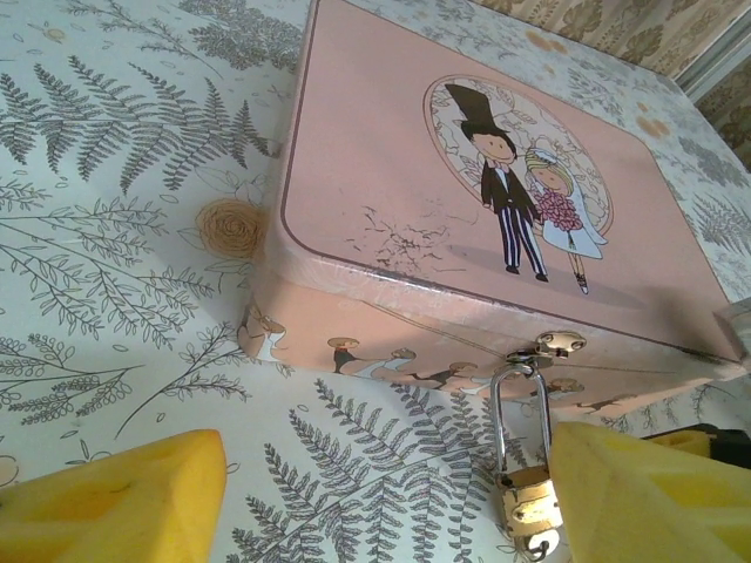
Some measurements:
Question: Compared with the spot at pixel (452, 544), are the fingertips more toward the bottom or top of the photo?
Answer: top

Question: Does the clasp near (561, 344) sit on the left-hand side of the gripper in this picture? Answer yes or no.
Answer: no

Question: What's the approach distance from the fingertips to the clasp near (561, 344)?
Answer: 0.09 meters

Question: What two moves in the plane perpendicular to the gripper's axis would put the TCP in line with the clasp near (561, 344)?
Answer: 0.07 meters to the right, then 0.03 meters down

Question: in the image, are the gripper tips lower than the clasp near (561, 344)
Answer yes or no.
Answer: yes

